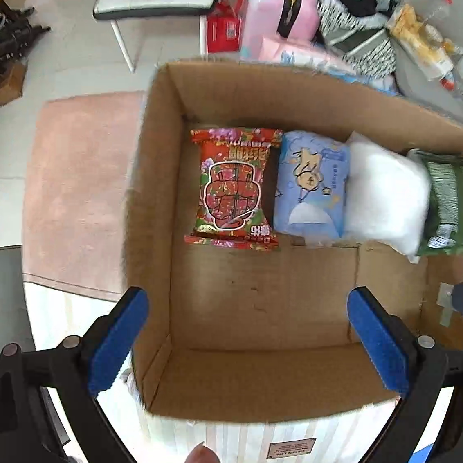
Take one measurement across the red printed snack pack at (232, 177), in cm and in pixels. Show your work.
True span ≈ 10.9 cm
Edges: (230, 247), (235, 128)
Span in the image = √((235 - 230)² + (247 - 128)²) = 119 px
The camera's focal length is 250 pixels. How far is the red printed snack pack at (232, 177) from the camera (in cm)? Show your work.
Depth = focal length × true span / span in the image = 250 × 10.9 / 119 = 22.9 cm
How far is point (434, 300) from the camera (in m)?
0.249
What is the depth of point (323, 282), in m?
0.261
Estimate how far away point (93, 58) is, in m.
0.929
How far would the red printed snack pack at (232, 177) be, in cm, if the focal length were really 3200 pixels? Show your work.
Depth = focal length × true span / span in the image = 3200 × 10.9 / 119 = 293.1 cm
